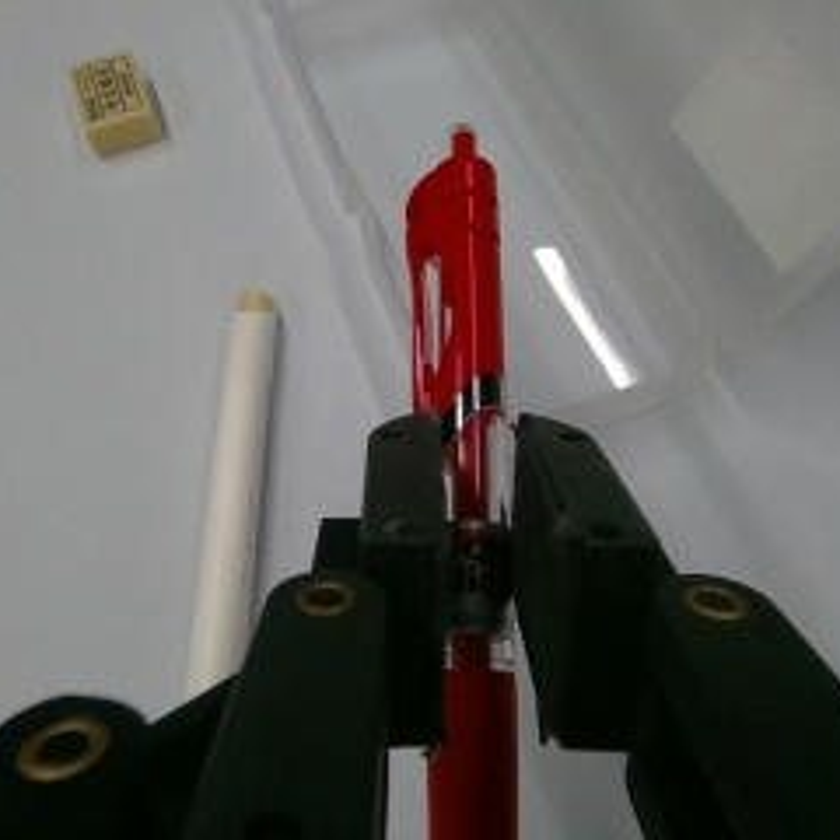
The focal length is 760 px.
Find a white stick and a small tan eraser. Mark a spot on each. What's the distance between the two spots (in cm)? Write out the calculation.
White stick: at (236, 474), depth ≈ 18.8 cm
Small tan eraser: at (117, 103), depth ≈ 24.5 cm
Difference in the image plane ≈ 12.7 cm
Depth difference = 24.5 - 18.8 = 5.7 cm
Total distance = √(difference in the image plane² + depth difference²) = √(12.7² + 5.7²) = 13.9 cm
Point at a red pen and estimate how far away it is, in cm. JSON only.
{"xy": [453, 281], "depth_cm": 10.1}
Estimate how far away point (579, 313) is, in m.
0.22
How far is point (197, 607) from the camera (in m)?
0.17
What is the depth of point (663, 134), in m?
0.20
